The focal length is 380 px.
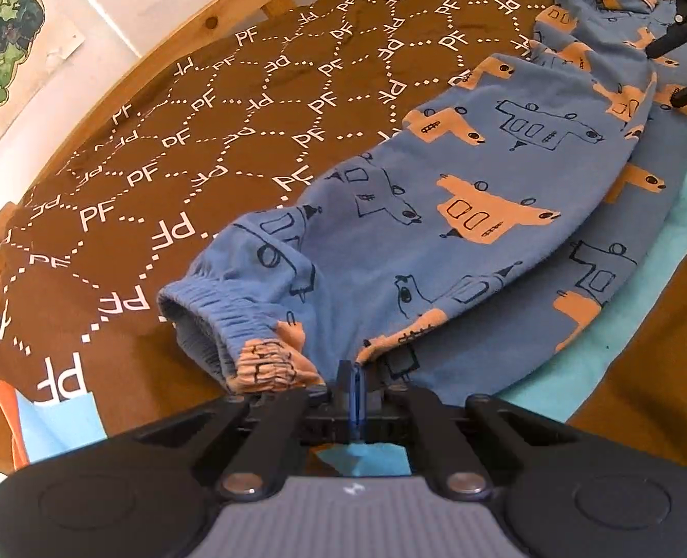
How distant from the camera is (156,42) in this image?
0.45 metres

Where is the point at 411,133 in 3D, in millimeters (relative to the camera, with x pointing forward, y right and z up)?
(291, 54, 118)

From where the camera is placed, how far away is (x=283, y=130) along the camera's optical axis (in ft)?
1.12

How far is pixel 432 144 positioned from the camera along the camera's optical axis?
280 millimetres

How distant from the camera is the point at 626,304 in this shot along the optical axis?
0.536 feet

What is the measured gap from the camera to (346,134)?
32.9 centimetres

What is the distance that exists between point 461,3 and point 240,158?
320mm

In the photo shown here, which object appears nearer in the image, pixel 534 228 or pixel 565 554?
pixel 565 554

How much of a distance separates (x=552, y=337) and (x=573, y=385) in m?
0.03

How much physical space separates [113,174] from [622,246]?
41.7 centimetres

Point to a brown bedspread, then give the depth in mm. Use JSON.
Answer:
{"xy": [228, 118], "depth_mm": 371}

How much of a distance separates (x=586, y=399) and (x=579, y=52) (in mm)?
324

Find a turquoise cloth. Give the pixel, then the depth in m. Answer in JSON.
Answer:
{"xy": [631, 300], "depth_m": 0.163}

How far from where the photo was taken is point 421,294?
19.4 cm

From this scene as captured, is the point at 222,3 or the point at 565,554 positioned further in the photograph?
the point at 222,3

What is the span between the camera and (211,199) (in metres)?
0.27

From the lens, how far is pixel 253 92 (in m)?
0.39

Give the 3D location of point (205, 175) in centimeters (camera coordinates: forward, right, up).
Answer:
(29.7, -11.6, 8.6)

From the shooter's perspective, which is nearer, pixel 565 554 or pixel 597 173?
pixel 565 554

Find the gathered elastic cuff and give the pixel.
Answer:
(228,329)
